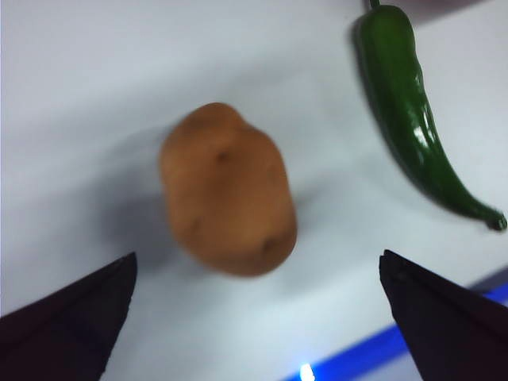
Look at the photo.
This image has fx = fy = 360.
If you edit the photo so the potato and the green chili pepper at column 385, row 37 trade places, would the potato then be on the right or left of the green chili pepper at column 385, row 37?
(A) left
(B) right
B
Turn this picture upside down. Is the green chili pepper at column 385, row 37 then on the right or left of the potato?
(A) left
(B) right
A
